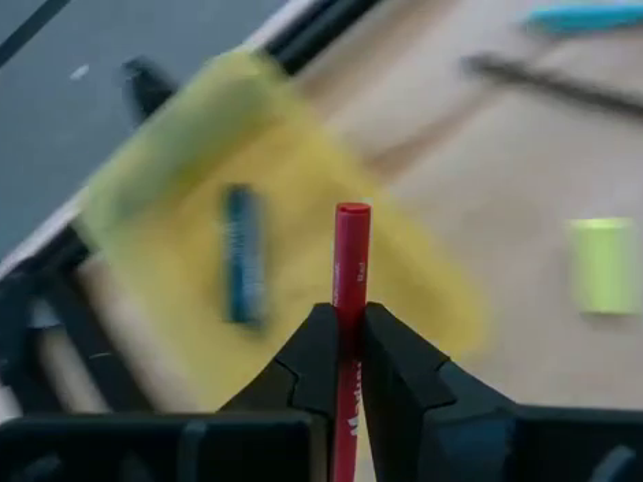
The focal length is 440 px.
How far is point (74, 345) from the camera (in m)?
0.28
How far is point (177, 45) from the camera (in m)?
1.34
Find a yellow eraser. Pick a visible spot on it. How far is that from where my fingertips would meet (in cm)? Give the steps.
Where the fingertips would meet: pixel (351, 327), depth ≈ 11.0 cm
Yellow eraser: pixel (604, 237), depth ≈ 23.2 cm
Forward = object depth - fingertip depth = 23.2 - 11.0 = 12.2 cm
Right of the fingertips ≈ 14.4 cm
Down from the fingertips ≈ -2.6 cm
Straight-line distance = √(forward² + right² + down²) = √(12.2² + 14.4² + (-2.6)²) = 19.1 cm
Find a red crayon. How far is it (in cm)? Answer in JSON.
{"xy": [352, 212], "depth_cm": 9.1}
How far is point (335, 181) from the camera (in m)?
0.27
